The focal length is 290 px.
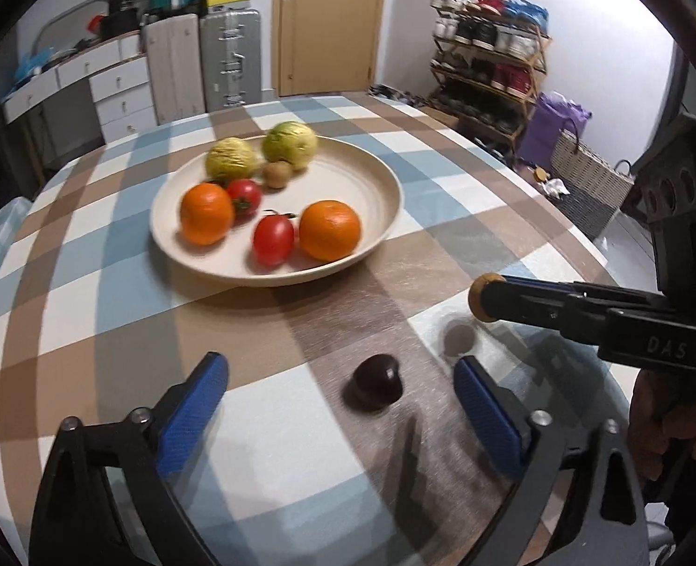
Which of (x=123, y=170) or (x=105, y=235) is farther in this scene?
(x=123, y=170)

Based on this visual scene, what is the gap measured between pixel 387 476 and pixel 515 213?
28.1 centimetres

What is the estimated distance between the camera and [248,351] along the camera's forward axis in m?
0.15

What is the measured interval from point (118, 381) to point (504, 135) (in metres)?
1.67

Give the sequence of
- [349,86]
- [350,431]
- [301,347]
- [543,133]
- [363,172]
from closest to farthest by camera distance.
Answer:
[350,431] < [301,347] < [363,172] < [543,133] < [349,86]

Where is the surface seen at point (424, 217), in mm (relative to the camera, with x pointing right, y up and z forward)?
(67, 57, 240)

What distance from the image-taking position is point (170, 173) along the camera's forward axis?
0.853 ft

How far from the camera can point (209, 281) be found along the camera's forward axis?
0.575ft

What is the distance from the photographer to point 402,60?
1.81 m

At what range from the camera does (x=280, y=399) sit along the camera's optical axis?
133 millimetres

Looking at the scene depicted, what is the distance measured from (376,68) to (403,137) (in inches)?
93.69

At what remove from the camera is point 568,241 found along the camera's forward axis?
25.4cm

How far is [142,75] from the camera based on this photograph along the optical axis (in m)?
0.91

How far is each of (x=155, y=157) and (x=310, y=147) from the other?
0.23 metres

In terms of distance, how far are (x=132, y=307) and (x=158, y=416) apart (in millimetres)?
131

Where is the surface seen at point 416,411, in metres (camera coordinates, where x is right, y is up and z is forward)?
(0.036, -0.067, 0.136)

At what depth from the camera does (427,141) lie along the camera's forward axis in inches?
14.27

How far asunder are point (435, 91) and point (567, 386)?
1889 millimetres

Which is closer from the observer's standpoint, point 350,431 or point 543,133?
point 350,431

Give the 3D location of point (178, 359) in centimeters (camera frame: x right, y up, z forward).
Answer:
(-9.5, -4.4, 13.8)

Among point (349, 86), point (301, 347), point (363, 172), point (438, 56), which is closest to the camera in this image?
point (301, 347)

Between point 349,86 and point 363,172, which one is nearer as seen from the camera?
point 363,172

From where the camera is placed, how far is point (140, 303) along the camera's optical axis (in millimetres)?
156
